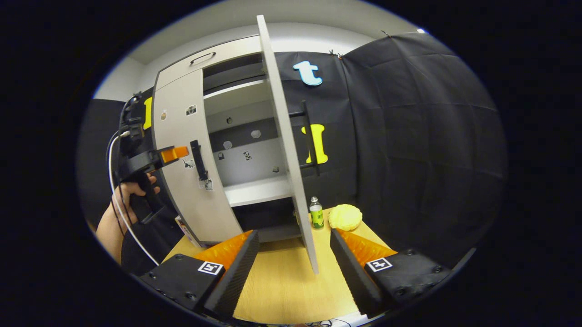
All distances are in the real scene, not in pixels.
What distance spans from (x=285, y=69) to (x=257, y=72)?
356mm

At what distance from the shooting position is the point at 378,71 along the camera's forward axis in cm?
65.4

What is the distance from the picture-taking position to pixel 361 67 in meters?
0.772

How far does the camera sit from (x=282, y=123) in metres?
0.194

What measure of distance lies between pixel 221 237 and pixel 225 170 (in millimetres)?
409

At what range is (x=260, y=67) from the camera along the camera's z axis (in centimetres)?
55.8

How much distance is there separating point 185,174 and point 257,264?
1.705ft

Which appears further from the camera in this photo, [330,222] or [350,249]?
[330,222]

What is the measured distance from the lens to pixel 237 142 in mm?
733

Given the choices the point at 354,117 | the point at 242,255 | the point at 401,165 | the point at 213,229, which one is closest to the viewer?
the point at 242,255

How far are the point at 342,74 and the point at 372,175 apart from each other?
968mm

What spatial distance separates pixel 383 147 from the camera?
82.4cm

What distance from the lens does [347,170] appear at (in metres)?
1.063

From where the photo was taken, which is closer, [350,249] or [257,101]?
[350,249]

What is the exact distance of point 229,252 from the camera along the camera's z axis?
3.70 inches

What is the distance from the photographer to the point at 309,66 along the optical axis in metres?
0.880

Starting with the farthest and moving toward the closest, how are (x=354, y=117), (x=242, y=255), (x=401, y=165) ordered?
1. (x=354, y=117)
2. (x=401, y=165)
3. (x=242, y=255)

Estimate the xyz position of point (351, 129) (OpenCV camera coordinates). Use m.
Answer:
(0.450, -0.323, 1.011)

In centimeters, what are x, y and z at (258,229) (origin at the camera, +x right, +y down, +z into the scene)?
(-15.5, 33.0, 61.6)

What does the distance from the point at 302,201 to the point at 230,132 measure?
66.5 centimetres

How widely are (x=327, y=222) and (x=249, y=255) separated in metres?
0.762

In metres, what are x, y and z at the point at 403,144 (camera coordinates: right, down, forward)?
(0.666, -0.155, 0.671)

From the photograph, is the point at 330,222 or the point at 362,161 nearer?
the point at 330,222
